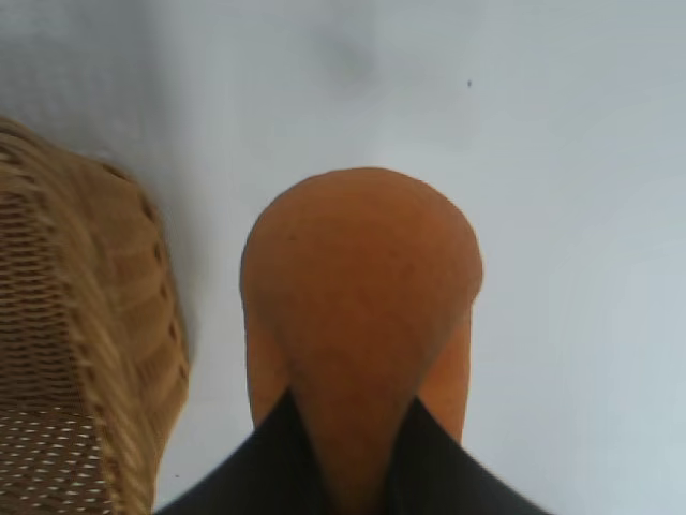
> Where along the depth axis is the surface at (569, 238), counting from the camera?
I'd estimate 245 mm.
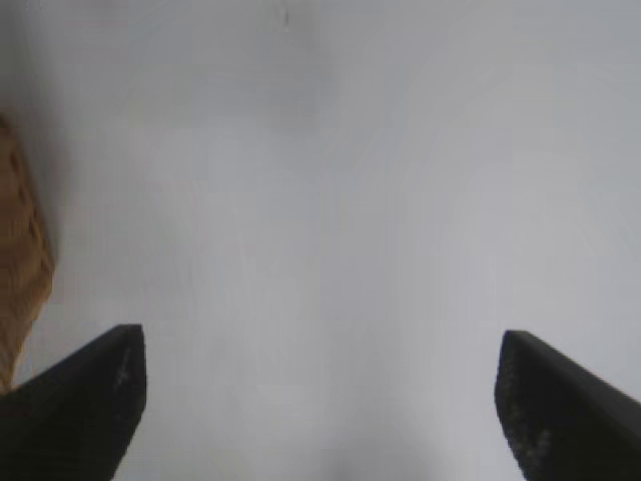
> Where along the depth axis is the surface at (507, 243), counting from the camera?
I'd estimate 287 mm.
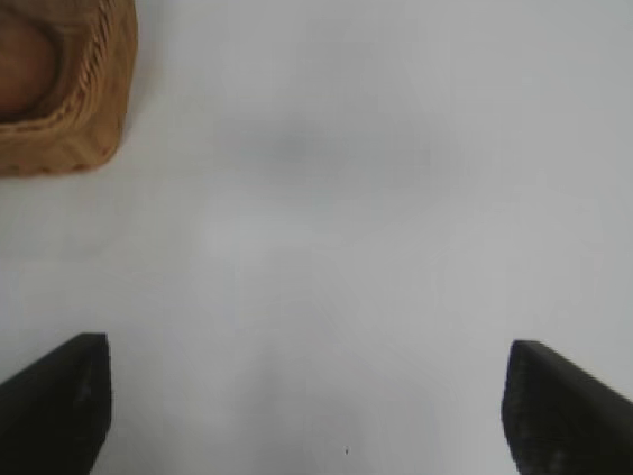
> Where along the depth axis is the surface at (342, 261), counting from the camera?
I'd estimate 349 mm.
